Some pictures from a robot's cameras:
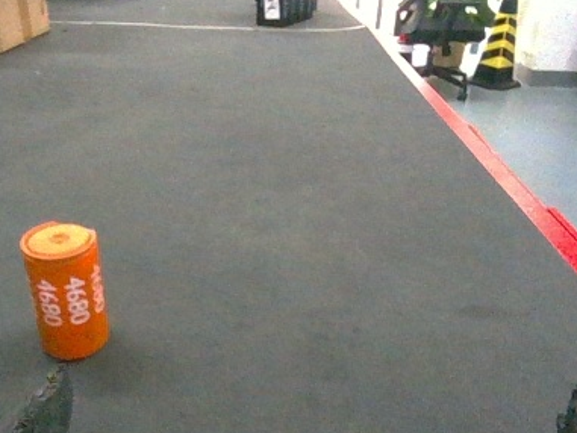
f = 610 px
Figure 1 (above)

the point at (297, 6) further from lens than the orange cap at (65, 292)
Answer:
yes
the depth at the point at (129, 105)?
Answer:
~89.7cm
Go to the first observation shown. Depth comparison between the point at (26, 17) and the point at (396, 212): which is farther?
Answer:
the point at (26, 17)
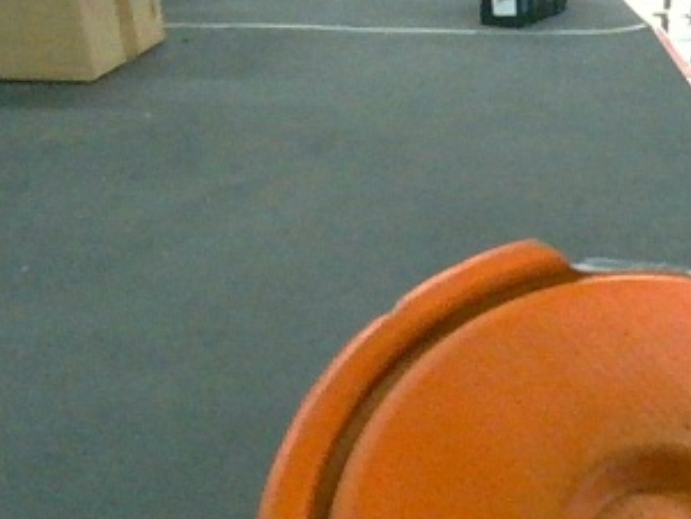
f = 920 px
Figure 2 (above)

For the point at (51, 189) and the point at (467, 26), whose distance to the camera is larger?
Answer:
the point at (467, 26)
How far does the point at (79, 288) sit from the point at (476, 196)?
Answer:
~35.6cm
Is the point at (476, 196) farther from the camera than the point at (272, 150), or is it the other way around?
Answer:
the point at (272, 150)
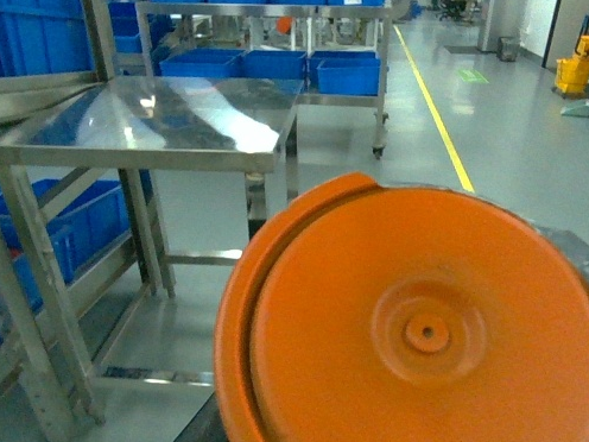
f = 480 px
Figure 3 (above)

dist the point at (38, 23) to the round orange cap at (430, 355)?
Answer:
~138.7cm
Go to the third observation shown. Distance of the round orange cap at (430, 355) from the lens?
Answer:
~6.6cm
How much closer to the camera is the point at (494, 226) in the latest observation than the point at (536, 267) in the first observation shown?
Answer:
46.0cm
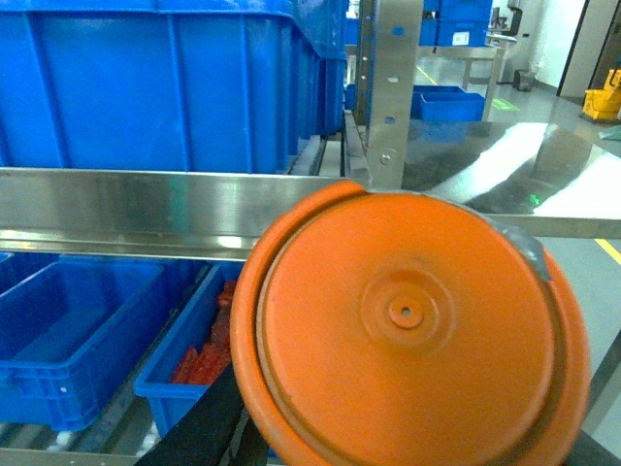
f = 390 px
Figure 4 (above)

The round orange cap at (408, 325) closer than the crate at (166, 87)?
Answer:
yes
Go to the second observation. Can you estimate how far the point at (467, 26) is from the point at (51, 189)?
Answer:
~84.3cm
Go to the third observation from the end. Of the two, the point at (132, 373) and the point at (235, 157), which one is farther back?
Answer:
the point at (235, 157)
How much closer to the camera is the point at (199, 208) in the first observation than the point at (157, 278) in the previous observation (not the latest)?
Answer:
114.1cm
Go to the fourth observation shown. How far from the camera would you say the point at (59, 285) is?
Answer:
~105.1cm
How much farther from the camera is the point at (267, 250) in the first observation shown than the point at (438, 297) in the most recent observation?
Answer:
45.6cm
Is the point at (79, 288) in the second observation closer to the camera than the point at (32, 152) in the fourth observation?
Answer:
no
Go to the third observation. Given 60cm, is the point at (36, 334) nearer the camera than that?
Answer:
no
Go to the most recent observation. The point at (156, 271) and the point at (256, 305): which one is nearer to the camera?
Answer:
the point at (256, 305)
